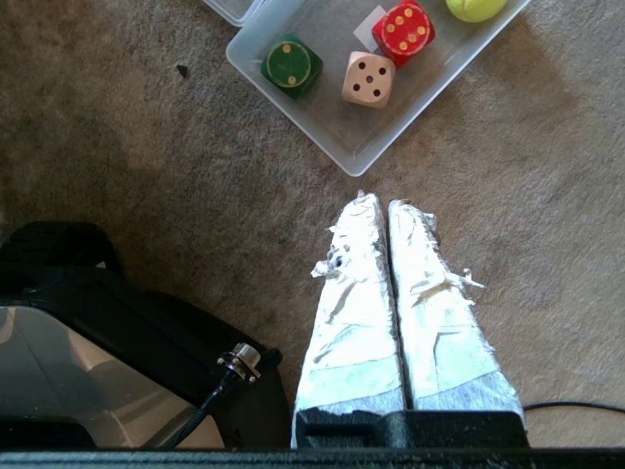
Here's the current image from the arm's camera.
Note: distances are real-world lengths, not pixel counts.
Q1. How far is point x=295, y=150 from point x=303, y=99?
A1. 59 mm

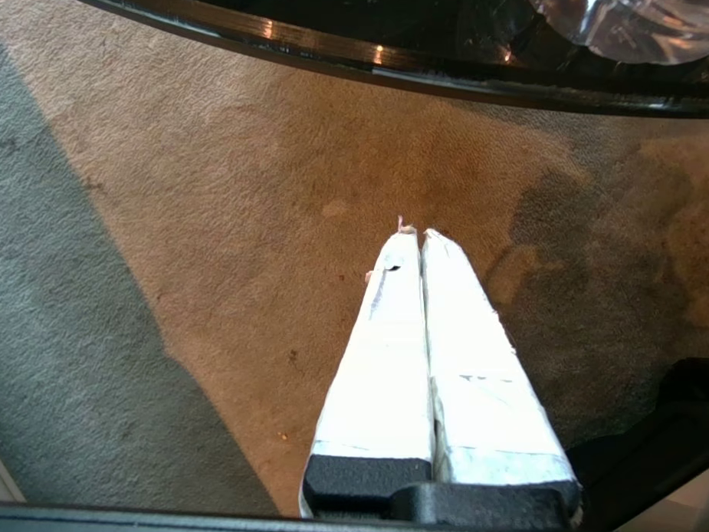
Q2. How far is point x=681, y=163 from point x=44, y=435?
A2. 792 mm

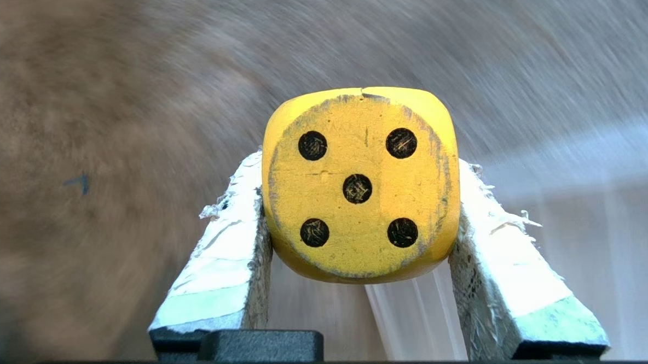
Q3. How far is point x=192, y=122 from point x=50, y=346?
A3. 296 mm

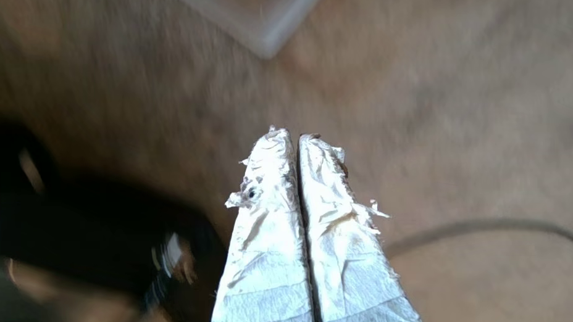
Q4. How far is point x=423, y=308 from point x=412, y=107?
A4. 433 mm

